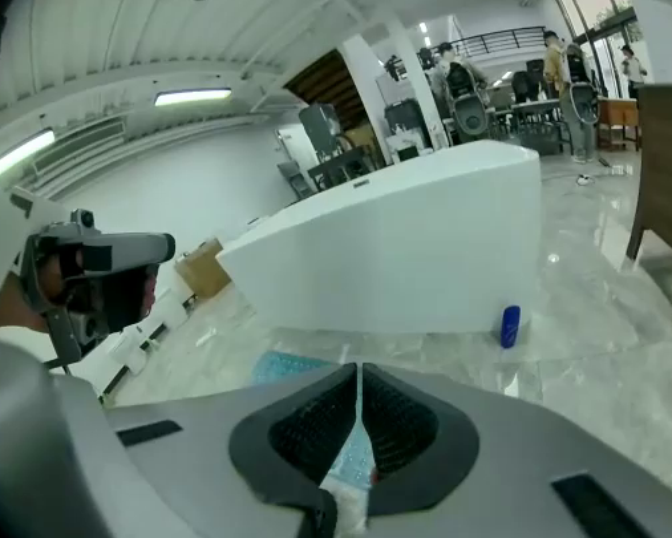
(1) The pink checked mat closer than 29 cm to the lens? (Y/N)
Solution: I don't see a pink checked mat.
(2) Say the depth of pixel 245,225. Answer in a sentence.
Solution: Pixel 245,225 appears at a camera distance of 393 cm.
